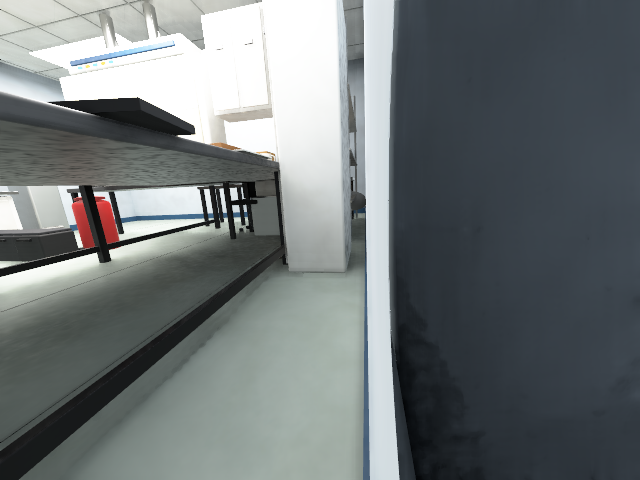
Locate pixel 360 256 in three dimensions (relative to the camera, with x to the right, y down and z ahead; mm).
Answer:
(371, 151, 2137)

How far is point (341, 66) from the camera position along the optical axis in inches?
61.20

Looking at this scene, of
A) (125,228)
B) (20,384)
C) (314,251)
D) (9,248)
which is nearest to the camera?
(20,384)

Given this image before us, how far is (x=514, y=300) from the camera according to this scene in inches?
6.46

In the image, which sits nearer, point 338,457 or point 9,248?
point 338,457

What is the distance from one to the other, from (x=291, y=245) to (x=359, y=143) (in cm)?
403.5

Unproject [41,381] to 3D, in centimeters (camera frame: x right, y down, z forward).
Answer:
(-102.2, 51.9, 85.7)

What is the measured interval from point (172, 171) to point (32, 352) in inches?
41.61

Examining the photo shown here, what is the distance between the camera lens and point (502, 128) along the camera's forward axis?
17.6 centimetres

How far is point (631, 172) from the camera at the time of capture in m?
0.091

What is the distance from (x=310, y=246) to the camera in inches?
68.35

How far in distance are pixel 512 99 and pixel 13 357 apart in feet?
5.831

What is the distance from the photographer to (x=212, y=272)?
1931 mm

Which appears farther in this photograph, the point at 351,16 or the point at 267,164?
the point at 351,16

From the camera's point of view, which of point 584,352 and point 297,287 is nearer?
point 584,352

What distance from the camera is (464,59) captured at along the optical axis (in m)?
0.241

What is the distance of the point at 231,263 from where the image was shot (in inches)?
84.44

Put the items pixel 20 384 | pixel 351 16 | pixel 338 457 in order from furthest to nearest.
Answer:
pixel 351 16, pixel 20 384, pixel 338 457

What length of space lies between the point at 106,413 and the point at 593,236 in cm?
112.2

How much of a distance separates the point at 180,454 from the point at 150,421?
0.169 meters

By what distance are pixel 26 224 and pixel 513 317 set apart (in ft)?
20.687

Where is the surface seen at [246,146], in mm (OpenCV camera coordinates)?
(-1731, -2202, 5501)

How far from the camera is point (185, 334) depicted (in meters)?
0.865
